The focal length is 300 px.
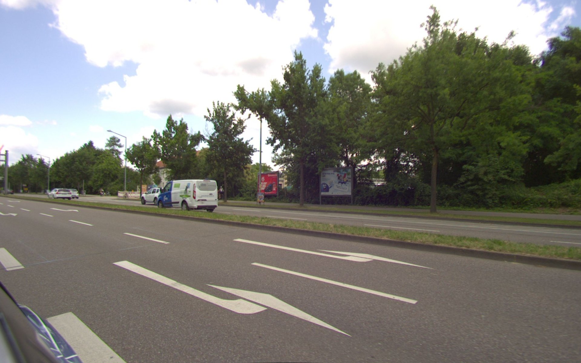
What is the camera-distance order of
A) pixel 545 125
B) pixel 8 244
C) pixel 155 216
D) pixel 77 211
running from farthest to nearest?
pixel 545 125
pixel 77 211
pixel 155 216
pixel 8 244

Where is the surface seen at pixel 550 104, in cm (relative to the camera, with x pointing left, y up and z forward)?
(-1837, 514, 2099)

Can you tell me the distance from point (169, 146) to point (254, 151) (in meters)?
11.5

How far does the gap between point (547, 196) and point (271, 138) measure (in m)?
19.1

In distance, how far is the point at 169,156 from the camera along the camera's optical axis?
37307mm

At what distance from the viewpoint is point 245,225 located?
1028cm

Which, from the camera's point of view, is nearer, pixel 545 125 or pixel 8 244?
pixel 8 244

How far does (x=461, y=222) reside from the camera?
14.2 metres

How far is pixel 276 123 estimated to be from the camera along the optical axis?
23.0 meters

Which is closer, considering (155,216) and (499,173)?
(155,216)

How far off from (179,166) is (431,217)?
29267 millimetres

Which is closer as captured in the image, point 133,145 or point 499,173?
point 499,173

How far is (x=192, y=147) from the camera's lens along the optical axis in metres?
35.8

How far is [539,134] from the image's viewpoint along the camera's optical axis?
21035 millimetres

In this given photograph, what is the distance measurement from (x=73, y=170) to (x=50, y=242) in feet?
216

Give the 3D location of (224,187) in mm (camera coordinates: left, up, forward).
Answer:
(3648, -405, 17816)

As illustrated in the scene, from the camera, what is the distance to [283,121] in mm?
24973

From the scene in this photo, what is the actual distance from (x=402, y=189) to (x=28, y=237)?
911 inches

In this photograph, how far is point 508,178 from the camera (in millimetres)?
23848

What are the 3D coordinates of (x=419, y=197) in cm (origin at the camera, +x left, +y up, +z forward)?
(-1066, -134, 2406)

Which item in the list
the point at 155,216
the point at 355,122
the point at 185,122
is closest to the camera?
the point at 155,216

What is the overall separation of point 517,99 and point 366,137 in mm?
11304

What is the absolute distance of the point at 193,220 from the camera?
12381 mm
